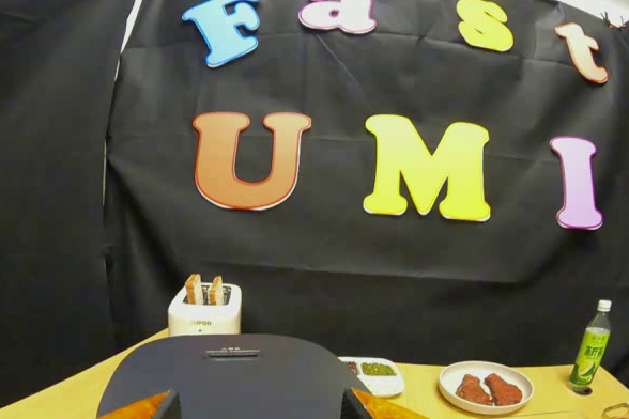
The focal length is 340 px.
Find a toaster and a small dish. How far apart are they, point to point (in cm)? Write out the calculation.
Toaster: at (205, 309), depth ≈ 59.7 cm
Small dish: at (378, 373), depth ≈ 65.6 cm
Gap in the image plane ≈ 38.3 cm
Depth gap = 65.6 − 59.7 = 5.9 cm
Straight-line distance = √(gap in the image plane² + depth gap²) = √(38.3² + 5.9²) = 38.8 cm
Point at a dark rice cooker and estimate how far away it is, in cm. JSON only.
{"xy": [234, 384], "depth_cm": 27.1}
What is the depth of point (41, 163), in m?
0.756
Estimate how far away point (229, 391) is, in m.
0.258
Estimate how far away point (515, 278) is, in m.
0.794
